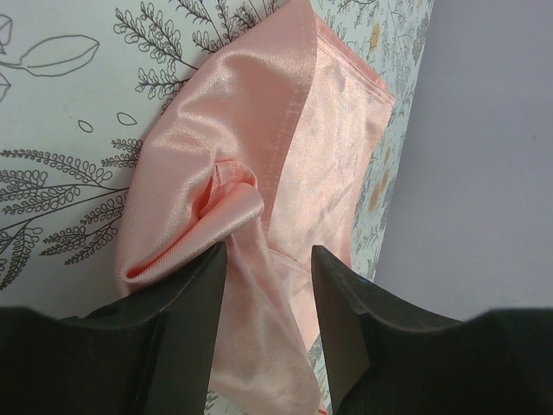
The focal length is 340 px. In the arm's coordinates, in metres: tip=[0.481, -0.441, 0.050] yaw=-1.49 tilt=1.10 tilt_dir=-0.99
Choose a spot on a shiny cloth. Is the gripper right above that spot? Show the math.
Shiny cloth: pixel (254, 160)
Where the gripper would land: (232, 240)
Offset right in the picture ≈ 0.022 m
Offset up in the picture ≈ 0.032 m
Picture right, in the arm's axes = (cos(yaw), sin(yaw)) = (cos(-1.49), sin(-1.49)) = (0.081, -0.997)
Picture up, in the arm's axes = (-sin(yaw), cos(yaw)) = (0.997, 0.081)
Move = offset right * picture right + offset up * picture up = 0.022 * (0.081, -0.997) + 0.032 * (0.997, 0.081) = (0.034, -0.019) m
New position = tip + move = (0.481, -0.441) + (0.034, -0.019) = (0.515, -0.460) m
Length of the move = sqrt(0.034^2 + (-0.019)^2) = 0.039 m
Lined up (within 0.02 m)? 0.039 >= 0.02, so no
